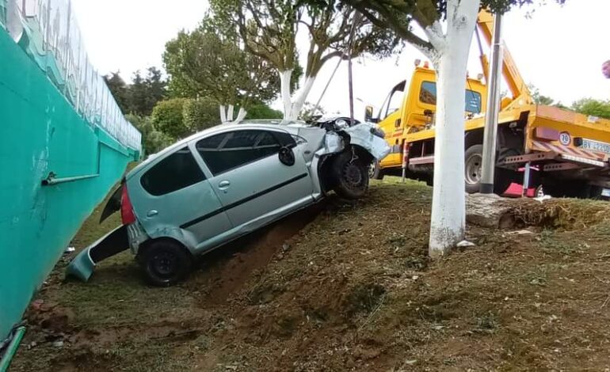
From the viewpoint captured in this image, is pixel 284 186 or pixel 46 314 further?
pixel 284 186

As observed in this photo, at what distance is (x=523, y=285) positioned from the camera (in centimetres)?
338

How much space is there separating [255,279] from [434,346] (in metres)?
2.69

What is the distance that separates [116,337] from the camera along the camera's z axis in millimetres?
4344

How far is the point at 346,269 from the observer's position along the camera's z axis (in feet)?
14.7

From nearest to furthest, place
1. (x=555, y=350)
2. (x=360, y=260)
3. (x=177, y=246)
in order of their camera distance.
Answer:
(x=555, y=350) < (x=360, y=260) < (x=177, y=246)

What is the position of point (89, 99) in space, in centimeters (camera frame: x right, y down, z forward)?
(-448, -180, 995)

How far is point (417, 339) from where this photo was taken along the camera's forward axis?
10.4 ft

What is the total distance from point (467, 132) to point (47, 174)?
717 centimetres

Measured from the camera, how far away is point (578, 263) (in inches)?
142

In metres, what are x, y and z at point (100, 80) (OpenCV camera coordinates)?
(-5.39, -2.78, 12.60)

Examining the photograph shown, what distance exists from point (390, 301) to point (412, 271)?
0.58 metres

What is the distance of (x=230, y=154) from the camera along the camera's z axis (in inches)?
241

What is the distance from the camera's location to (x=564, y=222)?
16.5 ft

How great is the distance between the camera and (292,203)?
623cm

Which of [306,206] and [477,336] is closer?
[477,336]

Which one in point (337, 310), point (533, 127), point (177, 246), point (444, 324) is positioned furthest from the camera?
point (533, 127)

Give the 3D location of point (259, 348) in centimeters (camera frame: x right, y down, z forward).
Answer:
(-37, 133, 391)

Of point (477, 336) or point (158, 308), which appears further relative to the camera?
point (158, 308)

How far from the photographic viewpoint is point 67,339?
4.27 meters

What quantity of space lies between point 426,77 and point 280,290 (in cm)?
801

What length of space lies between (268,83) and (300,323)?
25.2 meters

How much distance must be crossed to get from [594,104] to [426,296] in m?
39.6
